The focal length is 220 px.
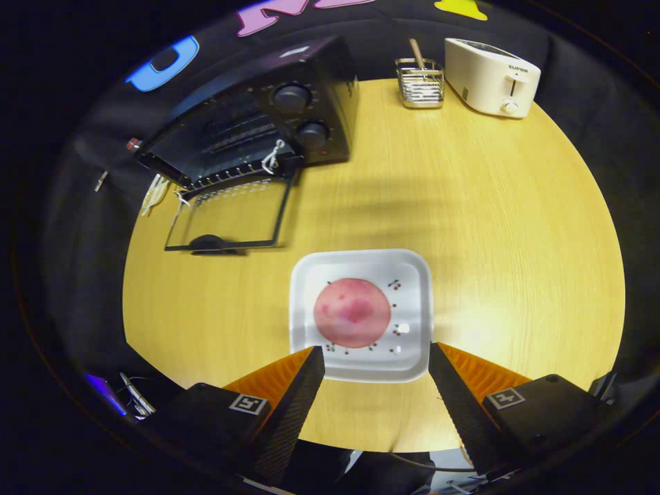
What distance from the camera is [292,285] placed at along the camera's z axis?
234 millimetres

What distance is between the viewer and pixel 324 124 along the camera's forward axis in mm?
213

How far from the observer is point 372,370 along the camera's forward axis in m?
0.18

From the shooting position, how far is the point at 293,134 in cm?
22.4

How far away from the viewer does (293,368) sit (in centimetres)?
10.9

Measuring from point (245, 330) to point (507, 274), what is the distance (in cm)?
31.2

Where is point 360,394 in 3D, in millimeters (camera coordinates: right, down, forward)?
(21, 173, 176)

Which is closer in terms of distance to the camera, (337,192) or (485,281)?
(485,281)

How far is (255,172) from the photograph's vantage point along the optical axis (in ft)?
0.91

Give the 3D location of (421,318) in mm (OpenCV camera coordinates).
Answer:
(85, 79, 189)

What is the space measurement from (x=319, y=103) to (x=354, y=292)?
22.7 cm

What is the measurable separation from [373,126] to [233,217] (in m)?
0.28

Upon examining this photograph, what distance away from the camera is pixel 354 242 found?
0.24m

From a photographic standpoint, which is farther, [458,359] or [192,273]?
[192,273]

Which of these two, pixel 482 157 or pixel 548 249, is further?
pixel 482 157

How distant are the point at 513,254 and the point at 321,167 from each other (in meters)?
0.29

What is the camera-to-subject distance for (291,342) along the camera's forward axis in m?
0.21
